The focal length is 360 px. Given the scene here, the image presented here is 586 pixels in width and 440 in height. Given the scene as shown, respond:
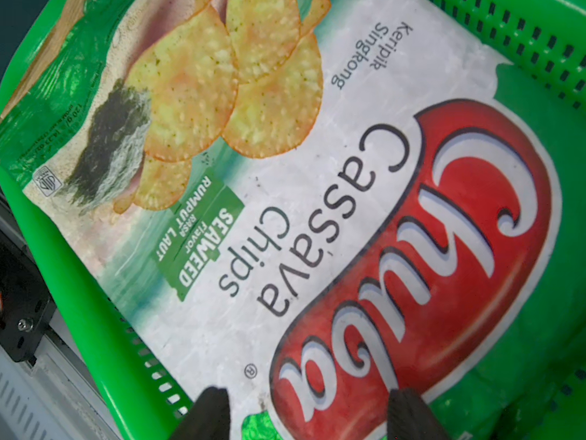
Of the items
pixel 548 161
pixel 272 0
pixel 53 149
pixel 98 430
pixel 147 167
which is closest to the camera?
pixel 548 161

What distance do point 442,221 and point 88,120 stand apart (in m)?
0.19

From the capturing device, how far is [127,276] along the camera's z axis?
0.592 feet

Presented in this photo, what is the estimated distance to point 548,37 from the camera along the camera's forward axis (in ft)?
0.50

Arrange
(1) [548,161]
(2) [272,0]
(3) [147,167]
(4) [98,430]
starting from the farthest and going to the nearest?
(4) [98,430]
(3) [147,167]
(2) [272,0]
(1) [548,161]

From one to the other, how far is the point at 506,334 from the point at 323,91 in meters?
0.11

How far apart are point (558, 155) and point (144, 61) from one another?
0.19 metres

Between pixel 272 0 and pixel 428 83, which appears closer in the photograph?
pixel 428 83

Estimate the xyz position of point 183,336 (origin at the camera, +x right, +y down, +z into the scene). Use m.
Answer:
(-0.048, 0.048, 0.165)

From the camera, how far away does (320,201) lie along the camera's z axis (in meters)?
0.15

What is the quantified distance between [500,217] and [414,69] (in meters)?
0.06

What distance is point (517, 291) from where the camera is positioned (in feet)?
0.41

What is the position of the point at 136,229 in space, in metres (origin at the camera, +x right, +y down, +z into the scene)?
(-0.077, 0.004, 0.182)

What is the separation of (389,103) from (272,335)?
0.10m

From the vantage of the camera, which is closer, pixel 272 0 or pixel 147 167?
pixel 272 0

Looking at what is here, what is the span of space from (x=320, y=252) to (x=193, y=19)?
0.12 meters

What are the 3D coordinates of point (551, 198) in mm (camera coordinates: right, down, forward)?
(90, -7, 124)

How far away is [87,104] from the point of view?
0.662 ft

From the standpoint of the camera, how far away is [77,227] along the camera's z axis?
0.20 metres

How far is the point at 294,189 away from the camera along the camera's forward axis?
15.2cm

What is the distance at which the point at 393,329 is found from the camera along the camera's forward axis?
5.31 inches

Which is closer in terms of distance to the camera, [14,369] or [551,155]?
[551,155]

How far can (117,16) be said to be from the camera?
19.7 centimetres
